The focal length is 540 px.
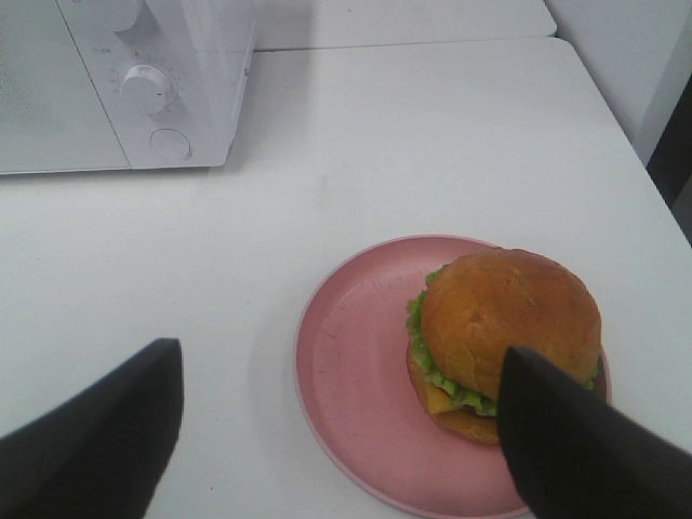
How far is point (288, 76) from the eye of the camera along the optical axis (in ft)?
2.197

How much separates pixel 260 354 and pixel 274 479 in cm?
9.2

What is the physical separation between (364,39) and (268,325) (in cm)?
45.4

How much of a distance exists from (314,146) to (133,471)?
50.1cm

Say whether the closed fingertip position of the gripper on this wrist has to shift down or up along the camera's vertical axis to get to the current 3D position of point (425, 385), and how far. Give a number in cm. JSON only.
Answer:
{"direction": "down", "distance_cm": 5.9}

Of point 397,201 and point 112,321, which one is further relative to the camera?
point 397,201

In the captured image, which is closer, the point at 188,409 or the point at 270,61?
the point at 188,409

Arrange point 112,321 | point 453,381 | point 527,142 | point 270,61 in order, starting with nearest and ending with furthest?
point 453,381 → point 112,321 → point 527,142 → point 270,61

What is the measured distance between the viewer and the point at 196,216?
51.1 centimetres

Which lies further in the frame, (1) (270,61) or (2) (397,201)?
(1) (270,61)

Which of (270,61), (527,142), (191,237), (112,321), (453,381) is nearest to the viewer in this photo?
(453,381)

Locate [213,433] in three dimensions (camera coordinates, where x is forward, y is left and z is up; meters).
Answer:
(0.369, 0.090, -0.132)

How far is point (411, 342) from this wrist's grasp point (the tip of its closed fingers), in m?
0.240

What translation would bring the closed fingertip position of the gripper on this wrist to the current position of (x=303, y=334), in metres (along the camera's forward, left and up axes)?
(0.278, 0.032, -0.039)

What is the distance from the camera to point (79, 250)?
0.489 m

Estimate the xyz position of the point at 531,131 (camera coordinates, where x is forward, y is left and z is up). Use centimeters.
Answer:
(57.3, -19.5, 11.4)

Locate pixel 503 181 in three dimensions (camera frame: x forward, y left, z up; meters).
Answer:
(0.524, -0.151, 0.056)

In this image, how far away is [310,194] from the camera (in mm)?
525

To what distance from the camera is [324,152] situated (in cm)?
56.5

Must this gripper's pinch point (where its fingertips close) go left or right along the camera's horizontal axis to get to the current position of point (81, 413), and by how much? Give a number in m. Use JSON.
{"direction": "left", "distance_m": 0.040}

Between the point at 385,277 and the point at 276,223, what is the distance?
0.403 feet

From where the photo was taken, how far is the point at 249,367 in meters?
0.401

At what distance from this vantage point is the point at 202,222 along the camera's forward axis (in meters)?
0.505

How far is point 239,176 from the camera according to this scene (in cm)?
54.7

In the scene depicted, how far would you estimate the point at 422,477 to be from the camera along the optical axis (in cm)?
33.7

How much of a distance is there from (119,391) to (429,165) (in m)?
0.482

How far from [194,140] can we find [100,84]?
0.292 feet
